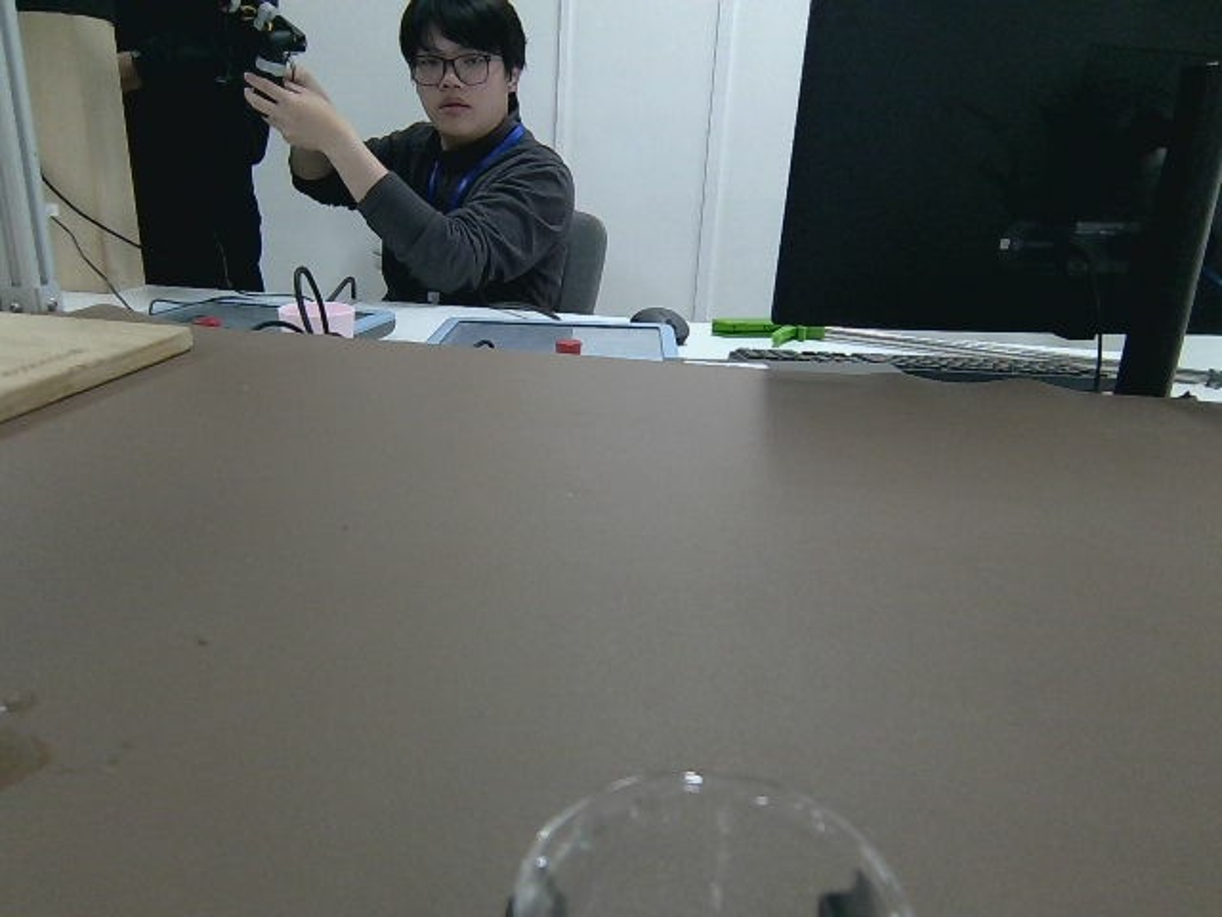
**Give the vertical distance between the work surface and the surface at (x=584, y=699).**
It's 0 mm up.

